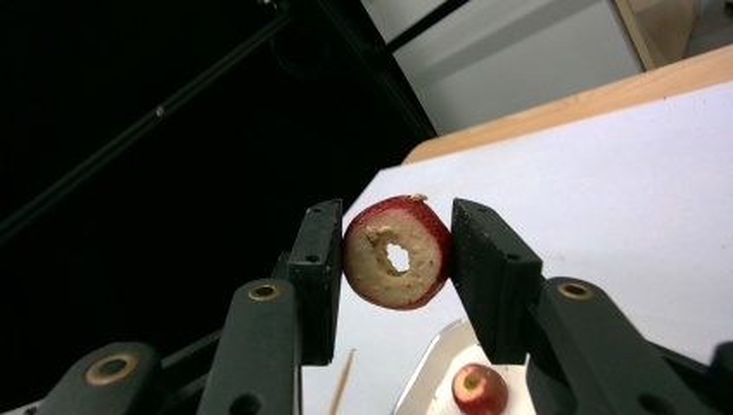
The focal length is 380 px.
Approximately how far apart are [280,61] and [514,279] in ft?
4.850

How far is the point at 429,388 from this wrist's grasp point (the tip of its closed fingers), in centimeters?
17.1

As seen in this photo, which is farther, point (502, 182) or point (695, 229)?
point (502, 182)

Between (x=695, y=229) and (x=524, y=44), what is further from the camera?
(x=524, y=44)

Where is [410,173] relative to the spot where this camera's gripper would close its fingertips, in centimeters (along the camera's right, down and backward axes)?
(5.8, -5.6, -44.9)

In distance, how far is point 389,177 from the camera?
606 mm

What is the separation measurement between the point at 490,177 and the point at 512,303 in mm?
347

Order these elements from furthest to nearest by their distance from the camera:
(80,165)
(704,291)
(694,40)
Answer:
1. (694,40)
2. (80,165)
3. (704,291)

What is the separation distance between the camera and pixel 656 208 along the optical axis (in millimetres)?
236

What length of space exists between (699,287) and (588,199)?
105mm

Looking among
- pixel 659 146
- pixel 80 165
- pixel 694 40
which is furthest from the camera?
pixel 694 40

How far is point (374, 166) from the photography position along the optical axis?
1.635m

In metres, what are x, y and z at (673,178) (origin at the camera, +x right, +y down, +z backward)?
(0.202, -0.018, -0.245)

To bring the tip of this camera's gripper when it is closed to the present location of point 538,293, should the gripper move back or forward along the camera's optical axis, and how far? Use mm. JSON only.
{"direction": "back", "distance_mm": 41}

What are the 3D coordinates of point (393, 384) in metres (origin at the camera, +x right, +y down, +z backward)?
(0.020, 0.130, -0.273)

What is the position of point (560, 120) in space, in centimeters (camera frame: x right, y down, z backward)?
(21.6, -9.6, -41.3)

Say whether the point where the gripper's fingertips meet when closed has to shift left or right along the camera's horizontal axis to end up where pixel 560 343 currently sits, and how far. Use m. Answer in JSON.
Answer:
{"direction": "right", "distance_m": 0.021}

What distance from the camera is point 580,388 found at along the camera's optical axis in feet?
0.165

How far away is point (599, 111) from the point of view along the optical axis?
1.243ft

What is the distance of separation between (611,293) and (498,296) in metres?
0.186

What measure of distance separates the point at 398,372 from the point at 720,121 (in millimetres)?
284

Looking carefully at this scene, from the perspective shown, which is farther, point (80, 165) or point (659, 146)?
point (80, 165)

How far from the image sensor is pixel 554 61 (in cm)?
136.1

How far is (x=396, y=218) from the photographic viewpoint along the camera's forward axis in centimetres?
8.2

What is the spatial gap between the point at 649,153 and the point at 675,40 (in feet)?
4.595

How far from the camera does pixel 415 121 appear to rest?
1586 millimetres

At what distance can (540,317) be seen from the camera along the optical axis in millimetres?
66
